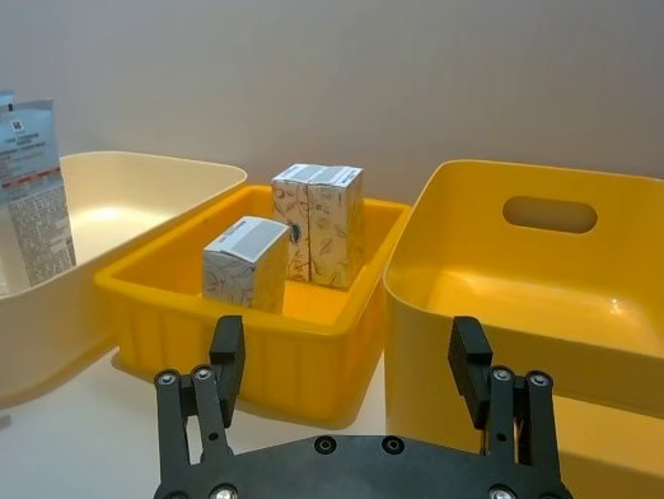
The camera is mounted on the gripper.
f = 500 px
<question>Please give distance of the surface at column 459, row 224 from the surface at column 659, row 47.</question>
<answer>21.3cm</answer>
<question>Along the viewing direction, how far away is the surface at column 260, row 364?</question>
<answer>30.8cm</answer>
<question>Camera distance of the surface at column 69, row 129?</question>
<answer>63.8cm</answer>
<question>Quick one: depth of the surface at column 459, row 224?</question>
<answer>48.7cm</answer>
<question>Please tell me whether the surface at column 140, row 264 or the surface at column 14, row 365 is farther from the camera.</question>
<answer>the surface at column 140, row 264</answer>
<question>Can you tell how far the surface at column 659, row 47 is from the camera?</question>
<answer>39.3cm</answer>
